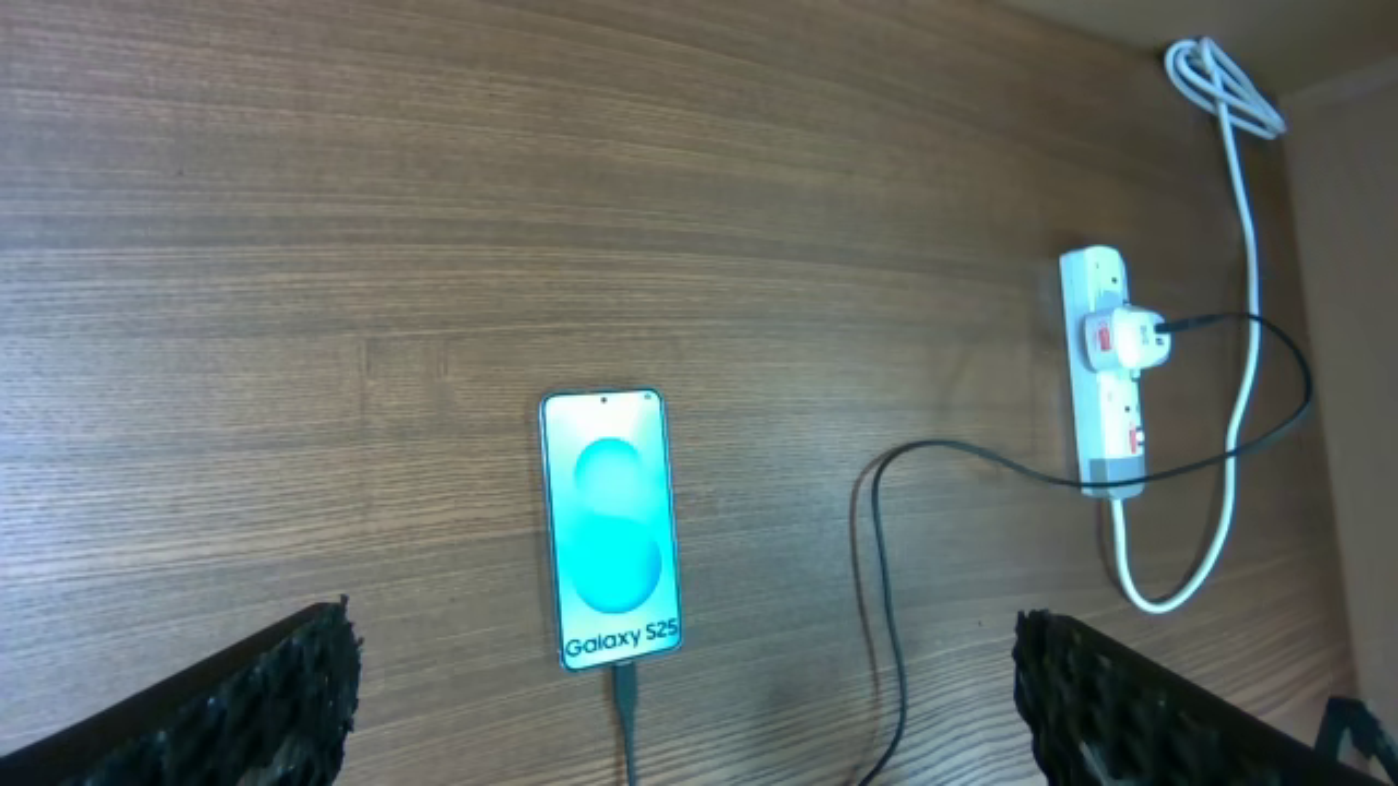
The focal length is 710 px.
closest to lens, the white plug at (1128, 348) or the phone = the phone
the phone tip-to-tip length = 14.4cm
width (the phone) = 6.8cm
the white plug at (1128, 348)_width = 6.5cm
the white plug at (1128, 348) / the phone at (603, 437) distance = 41.1cm
